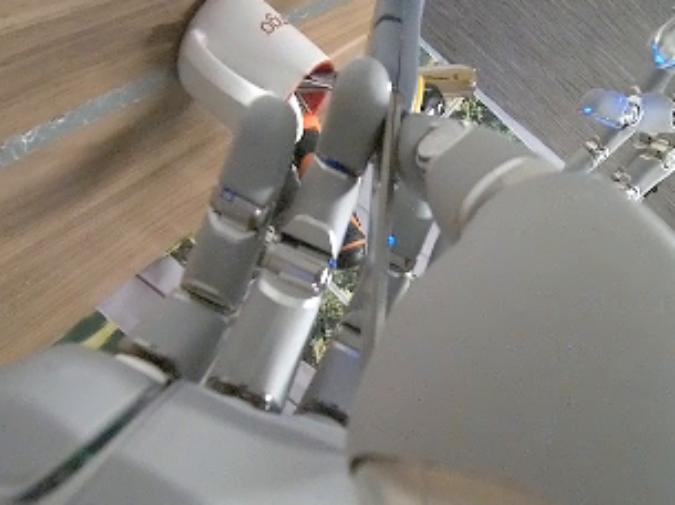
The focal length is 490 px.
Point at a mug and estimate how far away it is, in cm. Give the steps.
Location: (240, 45)
Edges: (200, 104), (282, 13)
Size in the image = sqrt((282 - 200)^2 + (104 - 13)^2) = 122 px
Physical size ≈ 8.8 cm
Distance from the camera = focal length * physical size / size in the image = 490 * 8.8 / 122 = 35.3 cm
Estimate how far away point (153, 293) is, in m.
0.576
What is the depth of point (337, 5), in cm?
58.9
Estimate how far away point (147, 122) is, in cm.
39.5
